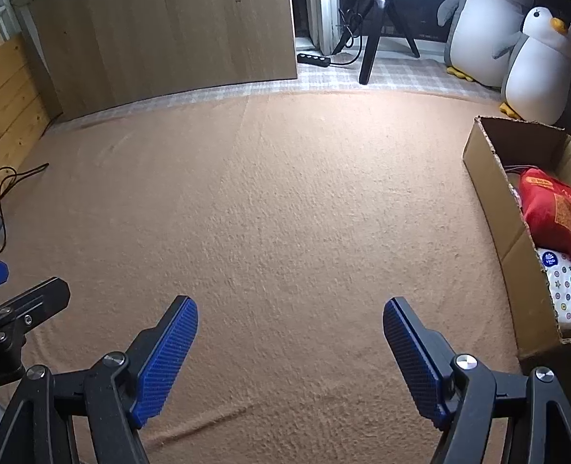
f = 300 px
(1) How far from the cardboard box at column 493, row 176 is the wooden board at column 167, row 12?
Options: 21 inches | 13 inches
Solution: 21 inches
(2) What's the distance from my viewpoint to point column 343, row 268?
Options: 19 inches | 10 inches
Solution: 10 inches
(3) At what distance from the camera does point column 135, row 273 appear?
Options: 6 inches | 11 inches
Solution: 11 inches
